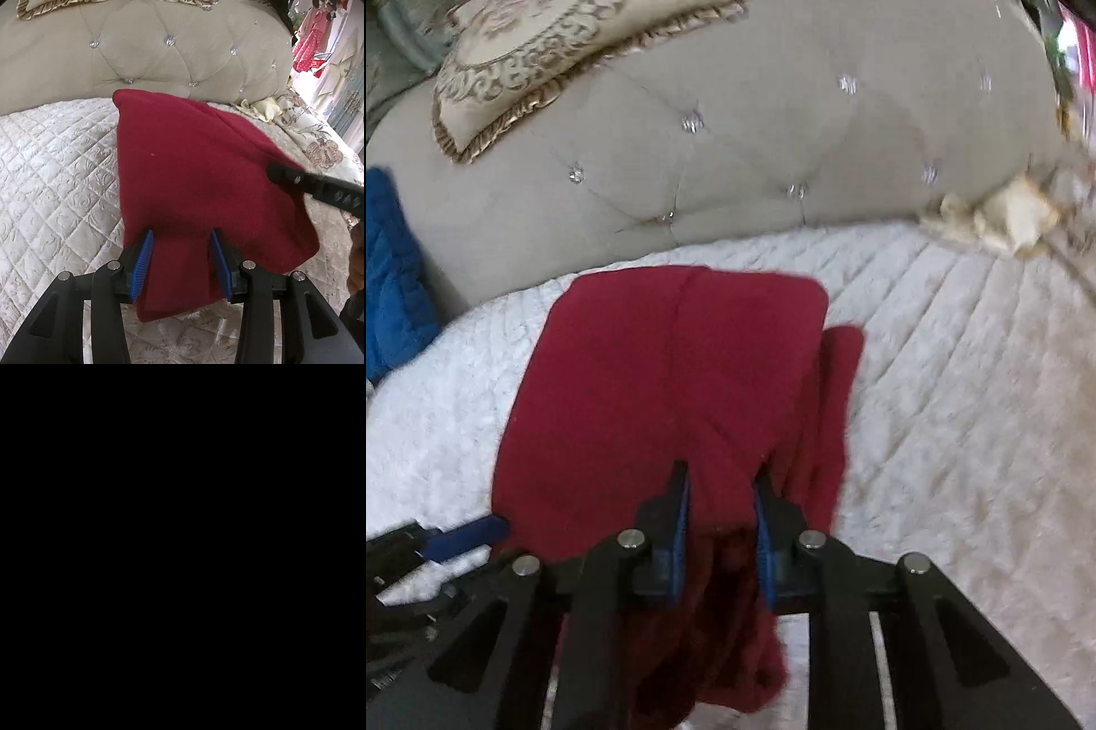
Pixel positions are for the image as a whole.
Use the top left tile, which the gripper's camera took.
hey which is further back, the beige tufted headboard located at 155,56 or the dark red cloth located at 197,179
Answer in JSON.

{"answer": "beige tufted headboard"}

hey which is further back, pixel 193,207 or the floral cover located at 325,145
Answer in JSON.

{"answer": "floral cover located at 325,145"}

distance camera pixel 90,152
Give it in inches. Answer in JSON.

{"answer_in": 8.3}

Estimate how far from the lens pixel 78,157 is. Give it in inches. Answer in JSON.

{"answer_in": 7.8}

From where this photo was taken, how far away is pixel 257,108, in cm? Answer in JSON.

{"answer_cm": 46.5}

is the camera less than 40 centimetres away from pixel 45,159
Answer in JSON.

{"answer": true}

